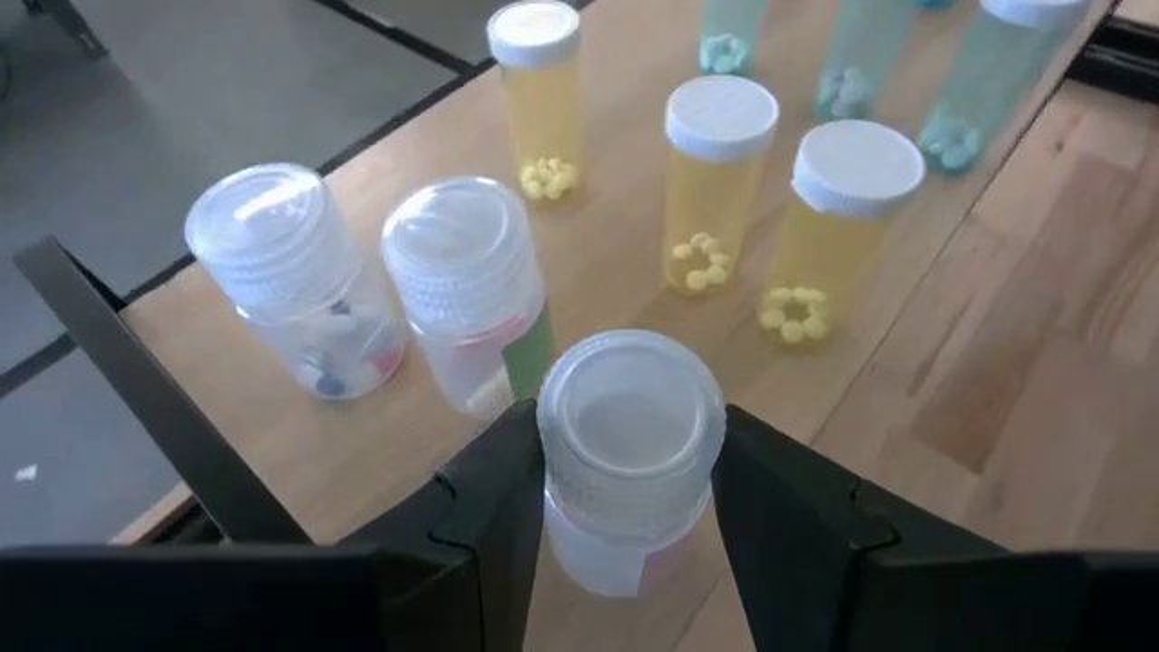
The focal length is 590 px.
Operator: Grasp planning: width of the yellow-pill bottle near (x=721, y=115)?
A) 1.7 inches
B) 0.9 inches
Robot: B
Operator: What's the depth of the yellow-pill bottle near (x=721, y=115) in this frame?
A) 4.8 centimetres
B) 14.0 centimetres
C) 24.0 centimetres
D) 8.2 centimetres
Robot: B
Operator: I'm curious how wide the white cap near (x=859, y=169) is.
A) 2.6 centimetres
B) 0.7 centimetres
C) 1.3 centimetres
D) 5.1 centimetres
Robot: A
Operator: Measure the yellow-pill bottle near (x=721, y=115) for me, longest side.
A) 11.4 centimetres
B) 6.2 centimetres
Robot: B
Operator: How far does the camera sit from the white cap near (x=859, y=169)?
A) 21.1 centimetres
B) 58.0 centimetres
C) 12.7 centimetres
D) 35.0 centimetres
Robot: C
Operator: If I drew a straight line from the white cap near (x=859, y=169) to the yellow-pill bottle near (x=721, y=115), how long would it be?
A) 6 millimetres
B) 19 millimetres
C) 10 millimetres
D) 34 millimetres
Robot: D
